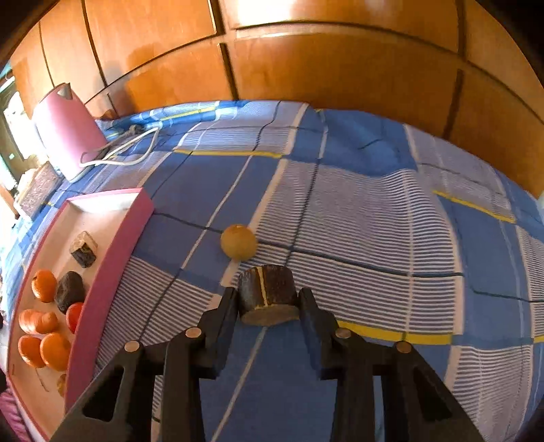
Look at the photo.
1. Give your best guess for how wide the small yellow fruit at (238, 241) is. Use cm.
2.8 centimetres.
2. Find the distance between the small yellow fruit at (238, 241) and the camera. Use cm.
14.5 centimetres.
3. For the blue checked bedsheet at (407, 237) and the tray at (114, 217), whose distance to the camera is larger?
The tray.
